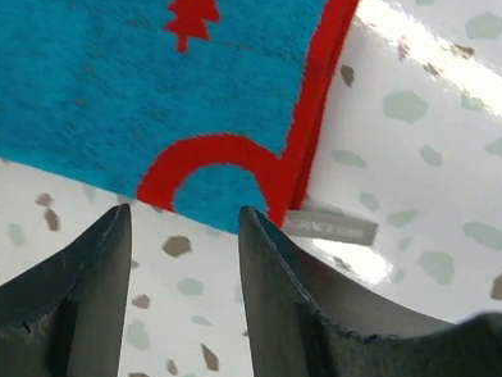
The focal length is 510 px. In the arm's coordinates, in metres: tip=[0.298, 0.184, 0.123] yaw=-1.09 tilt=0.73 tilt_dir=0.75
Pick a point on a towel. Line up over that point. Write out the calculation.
Towel: pixel (150, 66)
Where the gripper would land: (231, 162)
Error right in the picture ≈ -0.040 m
Error up in the picture ≈ 0.045 m
Picture right, in the arm's axes = (cos(yaw), sin(yaw)) = (cos(-1.09), sin(-1.09)) = (0.462, -0.887)
Picture up, in the arm's axes = (-sin(yaw), cos(yaw)) = (0.887, 0.462)
Move = error right · picture right + error up · picture up = -0.040 · (0.462, -0.887) + 0.045 · (0.887, 0.462) = (0.021, 0.056) m
Target = tip + move = (0.298, 0.184) + (0.021, 0.056) = (0.319, 0.240) m
Length of the move = √(0.021² + 0.056²) = 0.060 m
Already lined up (within 0.02 m)? 0.060 ≥ 0.02, so no
